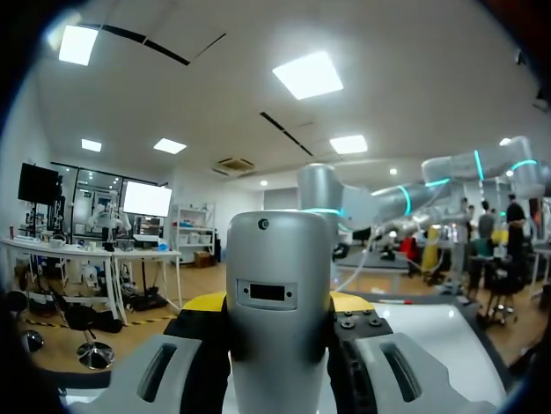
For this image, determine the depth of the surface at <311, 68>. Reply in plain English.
Around 1.5 m.
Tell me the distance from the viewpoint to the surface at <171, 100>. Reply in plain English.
It's 2.0 m away.
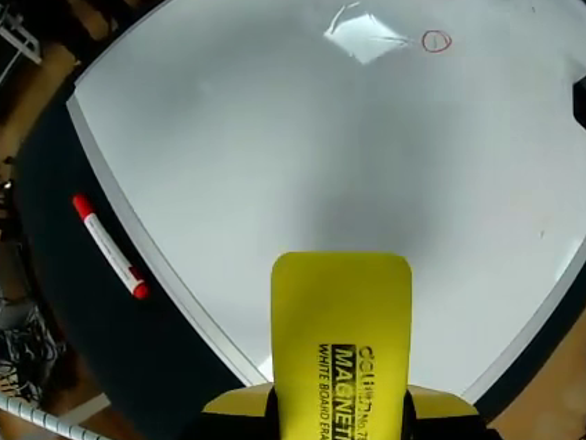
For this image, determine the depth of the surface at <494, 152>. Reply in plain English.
Around 0.2 m.
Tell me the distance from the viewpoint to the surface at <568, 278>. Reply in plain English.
It's 0.2 m away.
